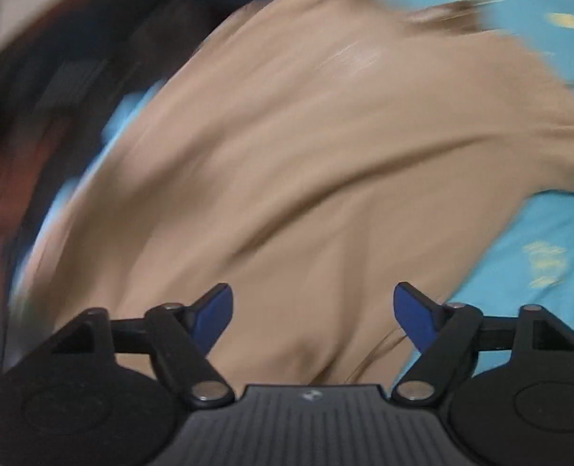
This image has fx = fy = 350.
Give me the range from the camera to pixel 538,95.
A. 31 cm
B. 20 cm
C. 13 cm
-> A.
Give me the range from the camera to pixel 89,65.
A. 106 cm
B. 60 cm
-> A.
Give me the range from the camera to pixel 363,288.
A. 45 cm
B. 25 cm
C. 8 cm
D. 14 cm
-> B.
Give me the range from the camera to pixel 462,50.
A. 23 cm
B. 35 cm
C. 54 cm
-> B.
